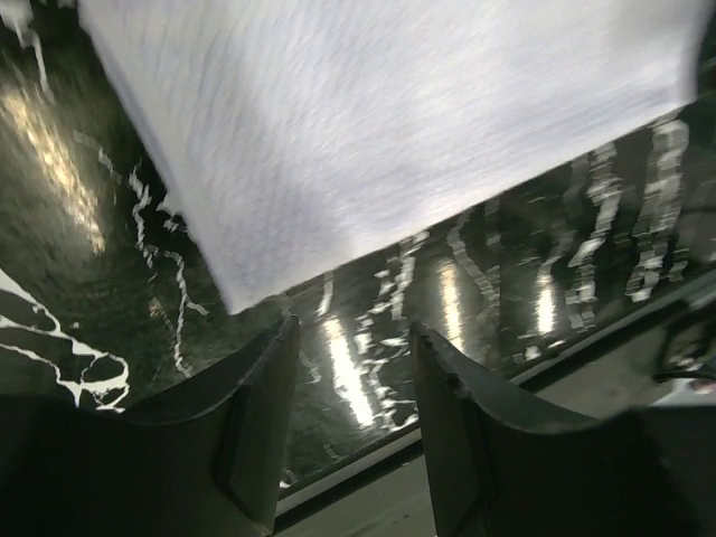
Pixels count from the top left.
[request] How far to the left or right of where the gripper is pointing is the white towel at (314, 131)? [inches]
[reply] 0.6 inches left
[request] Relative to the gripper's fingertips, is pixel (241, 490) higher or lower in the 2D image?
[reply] lower
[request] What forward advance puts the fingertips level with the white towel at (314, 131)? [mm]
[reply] ~73 millimetres
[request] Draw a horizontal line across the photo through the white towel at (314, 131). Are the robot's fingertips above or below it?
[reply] below
